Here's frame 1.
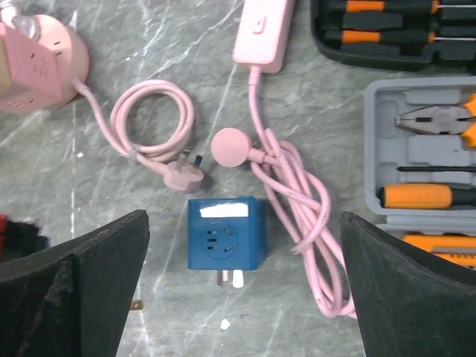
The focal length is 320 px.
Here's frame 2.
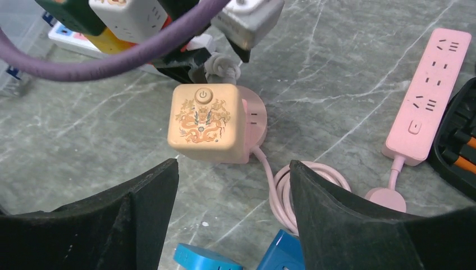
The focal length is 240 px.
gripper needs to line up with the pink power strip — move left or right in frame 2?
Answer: Right.
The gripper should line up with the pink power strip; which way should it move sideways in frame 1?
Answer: Left.
